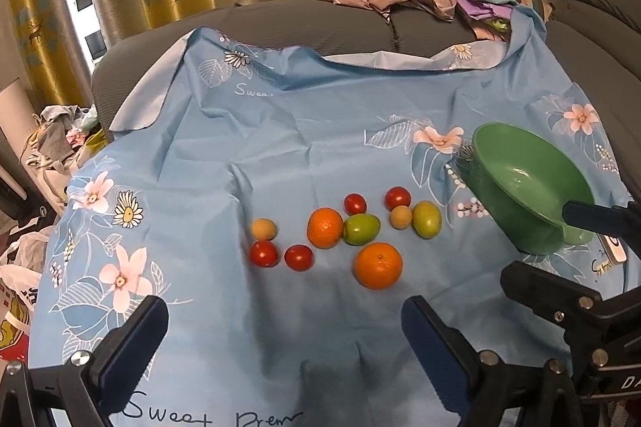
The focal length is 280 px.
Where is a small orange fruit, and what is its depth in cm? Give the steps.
Location: (377, 265)
Opposite edges: (361, 283), (396, 248)
Size in pixels = sqrt((396 - 361)^2 + (283 - 248)^2) = 49 px
Physical size ≈ 4.6 cm
Depth = focal length * physical size / size in pixels = 280 * 4.6 / 49 = 26.3 cm
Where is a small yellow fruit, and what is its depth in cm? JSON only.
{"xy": [263, 228], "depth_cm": 30.8}
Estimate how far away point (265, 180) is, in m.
0.380
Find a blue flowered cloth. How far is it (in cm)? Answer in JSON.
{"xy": [286, 392], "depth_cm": 18.3}
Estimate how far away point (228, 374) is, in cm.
21.6
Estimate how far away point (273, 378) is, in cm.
19.3
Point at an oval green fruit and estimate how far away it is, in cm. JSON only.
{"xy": [362, 228], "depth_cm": 28.7}
